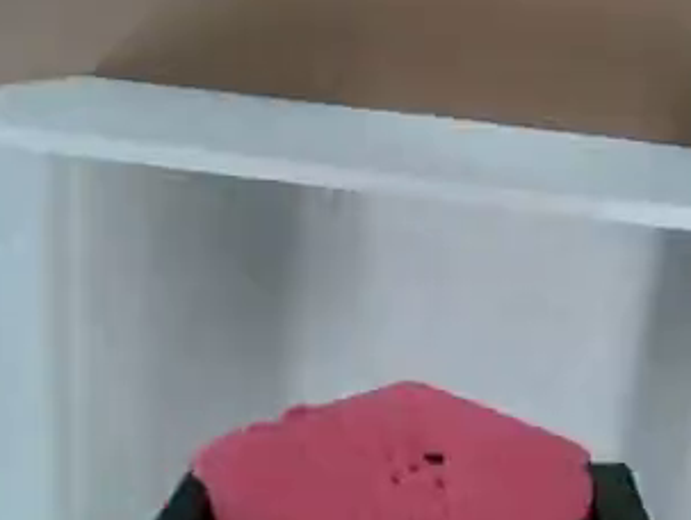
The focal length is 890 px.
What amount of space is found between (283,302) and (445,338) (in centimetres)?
4.8

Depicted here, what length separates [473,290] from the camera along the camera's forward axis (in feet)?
0.82

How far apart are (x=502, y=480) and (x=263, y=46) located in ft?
0.47

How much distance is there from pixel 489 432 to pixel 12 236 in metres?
0.15

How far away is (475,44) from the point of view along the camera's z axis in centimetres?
22.8

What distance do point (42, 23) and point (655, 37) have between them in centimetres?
16.4

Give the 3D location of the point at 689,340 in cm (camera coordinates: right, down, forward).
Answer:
(9.8, 2.3, 24.5)

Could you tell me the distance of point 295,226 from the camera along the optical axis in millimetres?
253

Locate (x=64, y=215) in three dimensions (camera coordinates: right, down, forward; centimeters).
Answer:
(-7.8, -1.3, 26.2)

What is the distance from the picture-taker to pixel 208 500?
142 mm

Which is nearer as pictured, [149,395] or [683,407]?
[683,407]

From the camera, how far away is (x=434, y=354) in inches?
10.20

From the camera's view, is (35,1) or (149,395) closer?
(35,1)

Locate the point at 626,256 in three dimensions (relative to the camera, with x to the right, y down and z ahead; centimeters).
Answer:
(7.8, -0.1, 23.9)

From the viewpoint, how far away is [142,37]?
0.24 meters

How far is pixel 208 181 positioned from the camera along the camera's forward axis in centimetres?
25.2

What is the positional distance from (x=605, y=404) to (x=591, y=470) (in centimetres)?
12.1

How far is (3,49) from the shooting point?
0.25 metres

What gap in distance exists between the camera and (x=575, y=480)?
134mm

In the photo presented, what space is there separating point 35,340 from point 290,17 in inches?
4.69
